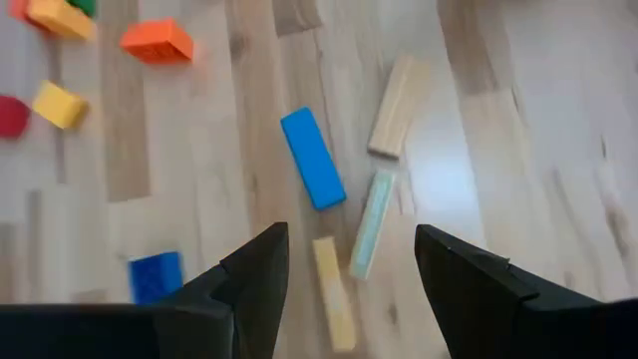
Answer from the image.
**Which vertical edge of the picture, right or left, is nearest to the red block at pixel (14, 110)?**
Left

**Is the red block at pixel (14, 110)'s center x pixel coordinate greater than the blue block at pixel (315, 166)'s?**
No

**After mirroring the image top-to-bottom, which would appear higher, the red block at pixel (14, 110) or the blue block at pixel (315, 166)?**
The blue block

